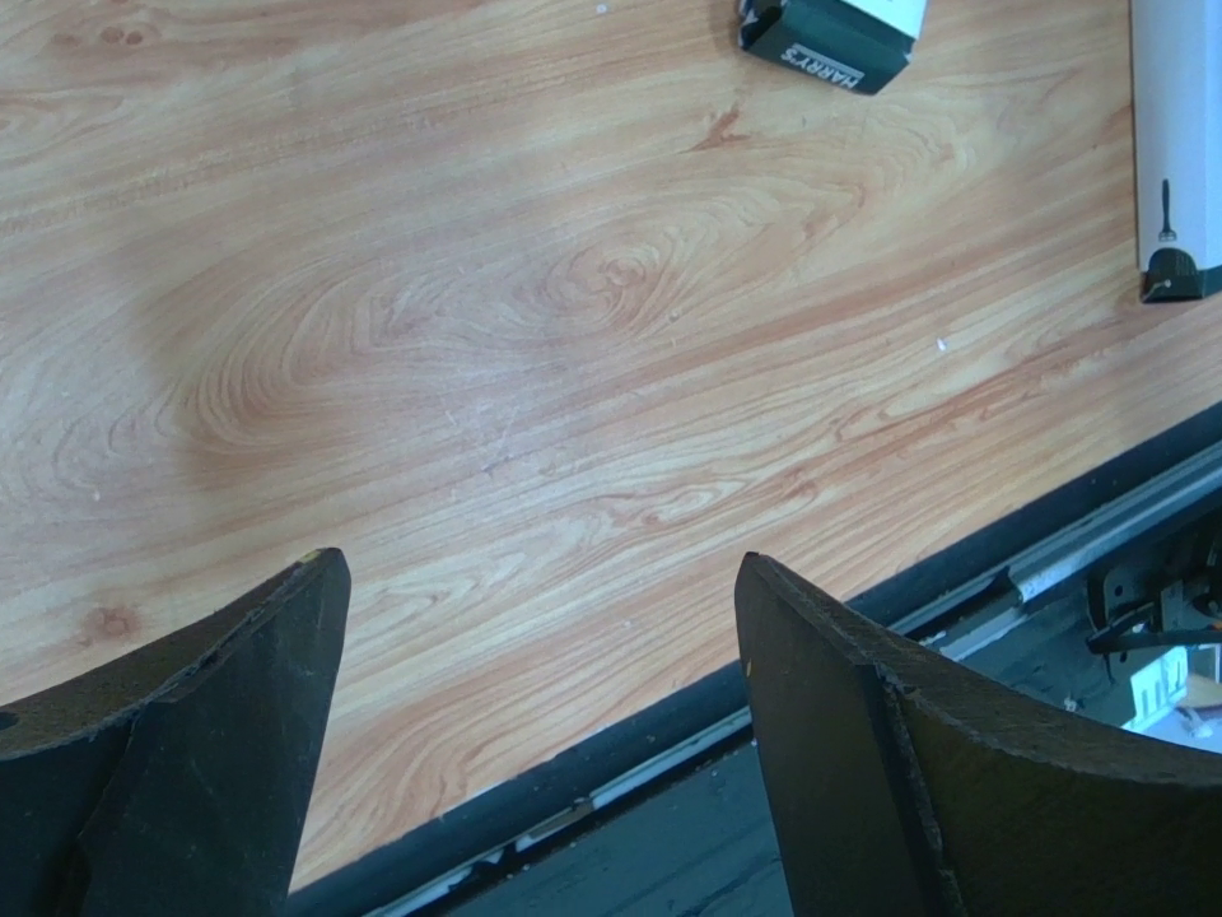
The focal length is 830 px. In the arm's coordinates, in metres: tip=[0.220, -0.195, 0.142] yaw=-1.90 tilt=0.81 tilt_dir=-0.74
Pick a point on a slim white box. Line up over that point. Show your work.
Slim white box: at (1211, 42)
Going straight down, the gripper lands at: (387, 466)
Error right in the picture ≈ 0.340 m
Error up in the picture ≈ 0.167 m
Picture right, in the arm's axes = (cos(yaw), sin(yaw)) = (cos(-1.90), sin(-1.90)) = (-0.323, -0.946)
Picture up, in the arm's axes = (-sin(yaw), cos(yaw)) = (0.946, -0.323)
Move = error right · picture right + error up · picture up = 0.340 · (-0.323, -0.946) + 0.167 · (0.946, -0.323) = (0.048, -0.376) m
New position = tip + move = (0.220, -0.195) + (0.048, -0.376) = (0.268, -0.571) m
Length of the move = √(0.048² + (-0.376)²) = 0.379 m
Lined up already (within 0.02 m)? 0.379 ≥ 0.02, so no
